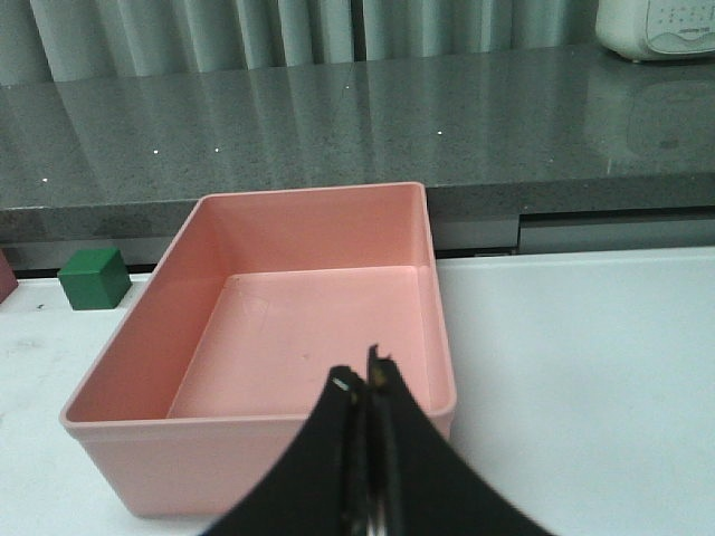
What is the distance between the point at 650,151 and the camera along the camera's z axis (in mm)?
616

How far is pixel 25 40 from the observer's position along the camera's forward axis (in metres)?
1.18

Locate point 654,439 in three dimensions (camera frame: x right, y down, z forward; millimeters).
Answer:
(218, 134, 403)

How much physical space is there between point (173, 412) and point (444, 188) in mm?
343

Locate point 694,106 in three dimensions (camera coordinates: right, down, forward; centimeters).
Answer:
(44.7, -19.5, 72.9)

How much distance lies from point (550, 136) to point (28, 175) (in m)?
0.66

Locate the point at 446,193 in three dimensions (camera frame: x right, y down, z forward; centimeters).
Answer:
(9.9, -6.6, 59.1)

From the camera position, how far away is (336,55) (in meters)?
1.12

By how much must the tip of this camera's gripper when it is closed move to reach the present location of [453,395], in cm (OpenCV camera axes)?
(5.4, 4.9, 19.9)

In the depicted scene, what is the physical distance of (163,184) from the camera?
2.120 feet

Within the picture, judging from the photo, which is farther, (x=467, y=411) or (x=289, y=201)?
(x=289, y=201)

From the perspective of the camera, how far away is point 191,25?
1.10 m

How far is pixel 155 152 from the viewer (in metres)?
0.75

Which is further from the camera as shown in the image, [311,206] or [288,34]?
[288,34]

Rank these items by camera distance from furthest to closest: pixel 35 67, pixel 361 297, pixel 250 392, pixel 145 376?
pixel 35 67, pixel 361 297, pixel 250 392, pixel 145 376

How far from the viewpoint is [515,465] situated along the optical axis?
39.4 centimetres

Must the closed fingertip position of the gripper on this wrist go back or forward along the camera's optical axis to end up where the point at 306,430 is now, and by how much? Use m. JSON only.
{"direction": "back", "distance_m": 0.030}

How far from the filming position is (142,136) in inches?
31.85

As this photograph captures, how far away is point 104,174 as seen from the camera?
68.9 centimetres

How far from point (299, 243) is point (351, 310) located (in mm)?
102

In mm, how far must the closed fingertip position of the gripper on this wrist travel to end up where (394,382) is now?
17

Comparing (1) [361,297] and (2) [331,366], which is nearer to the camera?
(2) [331,366]

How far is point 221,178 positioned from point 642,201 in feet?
1.53

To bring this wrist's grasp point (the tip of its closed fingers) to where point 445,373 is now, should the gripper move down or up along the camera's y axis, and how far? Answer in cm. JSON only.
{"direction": "down", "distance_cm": 4.1}

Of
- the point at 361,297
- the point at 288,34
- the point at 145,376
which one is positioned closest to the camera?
the point at 145,376

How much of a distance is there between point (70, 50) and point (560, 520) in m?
1.24

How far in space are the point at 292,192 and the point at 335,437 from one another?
1.646ft
